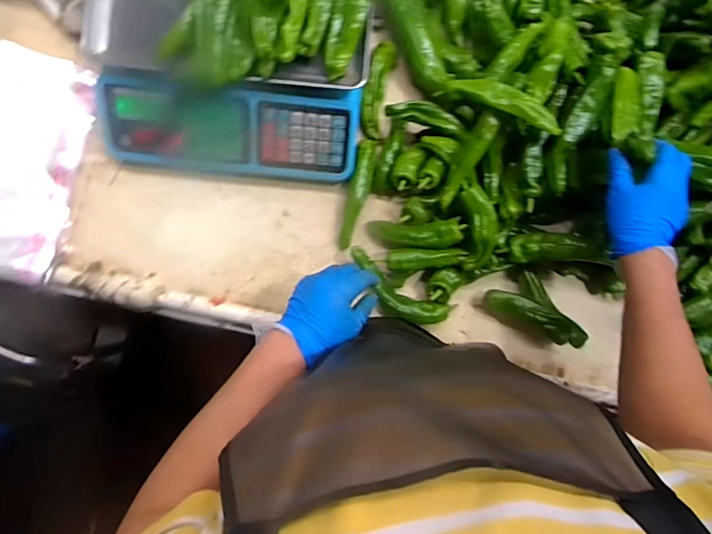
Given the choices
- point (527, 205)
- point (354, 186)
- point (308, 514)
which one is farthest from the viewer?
point (354, 186)

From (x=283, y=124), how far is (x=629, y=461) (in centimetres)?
51.1

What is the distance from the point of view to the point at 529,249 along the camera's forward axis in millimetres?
619

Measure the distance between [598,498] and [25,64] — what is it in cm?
82.5

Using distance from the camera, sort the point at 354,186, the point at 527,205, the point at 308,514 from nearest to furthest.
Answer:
the point at 308,514 → the point at 527,205 → the point at 354,186

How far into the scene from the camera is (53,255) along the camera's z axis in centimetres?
63.5

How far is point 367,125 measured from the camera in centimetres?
66.8

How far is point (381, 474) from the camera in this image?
26.4 centimetres

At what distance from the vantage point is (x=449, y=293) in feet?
2.10

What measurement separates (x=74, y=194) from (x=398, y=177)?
1.493 feet

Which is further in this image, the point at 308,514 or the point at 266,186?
the point at 266,186

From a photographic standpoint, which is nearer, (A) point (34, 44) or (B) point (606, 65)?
(B) point (606, 65)

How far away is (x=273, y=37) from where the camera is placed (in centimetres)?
52.9

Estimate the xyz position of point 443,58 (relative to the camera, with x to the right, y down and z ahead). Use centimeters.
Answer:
(12.4, -29.6, 65.7)

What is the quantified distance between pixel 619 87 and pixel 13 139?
808mm

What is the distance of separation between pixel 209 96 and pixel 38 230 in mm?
302

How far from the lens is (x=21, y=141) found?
64.7 cm

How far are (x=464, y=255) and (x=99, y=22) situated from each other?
0.54 meters

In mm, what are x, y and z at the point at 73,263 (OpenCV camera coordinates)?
(-393, -5, 643)

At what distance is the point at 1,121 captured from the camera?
25.38 inches

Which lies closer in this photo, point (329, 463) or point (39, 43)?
point (329, 463)

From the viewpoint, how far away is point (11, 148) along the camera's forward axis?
643 millimetres

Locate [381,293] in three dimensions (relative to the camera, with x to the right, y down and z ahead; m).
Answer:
(0.035, 0.036, 0.640)
